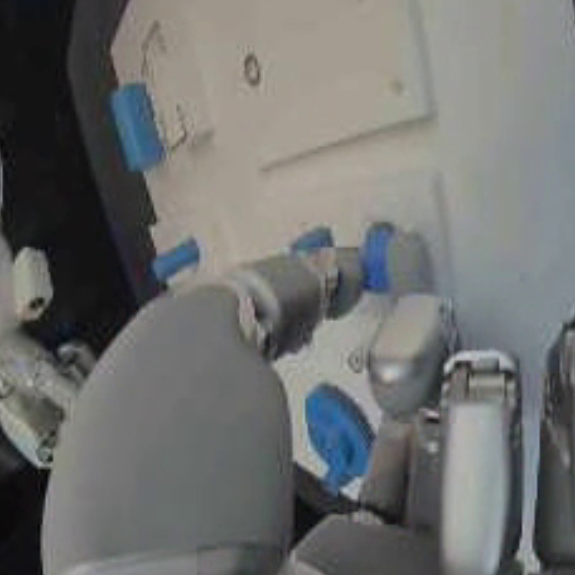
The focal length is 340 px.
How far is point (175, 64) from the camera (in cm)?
17.8
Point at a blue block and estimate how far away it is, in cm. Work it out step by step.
Position in the image: (129, 107)
Edges: (125, 87), (148, 167)
Apparent size = √((148 - 125)² + (167 - 87)²) = 83 px
Physical size ≈ 6.2 cm
Distance = focal length × physical size / apparent size = 340 × 6.2 / 83 = 25.4 cm
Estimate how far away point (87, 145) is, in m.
0.528
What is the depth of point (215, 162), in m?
0.214
